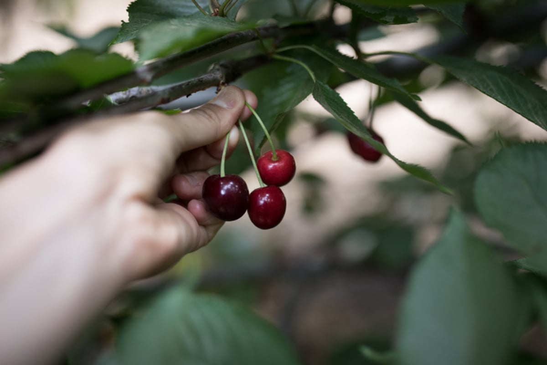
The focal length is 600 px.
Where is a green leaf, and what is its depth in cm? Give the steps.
Position in the image: (363, 133)
Endpoints: (314, 89), (451, 193)
Apparent size = sqrt((451 - 314)^2 + (193 - 89)^2) = 172 px
Actual size: about 7.8 cm
Distance = focal length * actual size / apparent size = 600 * 7.8 / 172 = 27.2 cm
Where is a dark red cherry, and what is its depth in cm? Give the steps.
Position in the image: (226, 196)
Endpoints: (207, 178), (244, 213)
Apparent size = sqrt((244 - 207)^2 + (213 - 178)^2) = 51 px
Actual size: about 2.5 cm
Distance = focal length * actual size / apparent size = 600 * 2.5 / 51 = 29.4 cm
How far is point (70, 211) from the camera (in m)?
0.24
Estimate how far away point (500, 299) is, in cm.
19.8
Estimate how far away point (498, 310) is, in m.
0.20
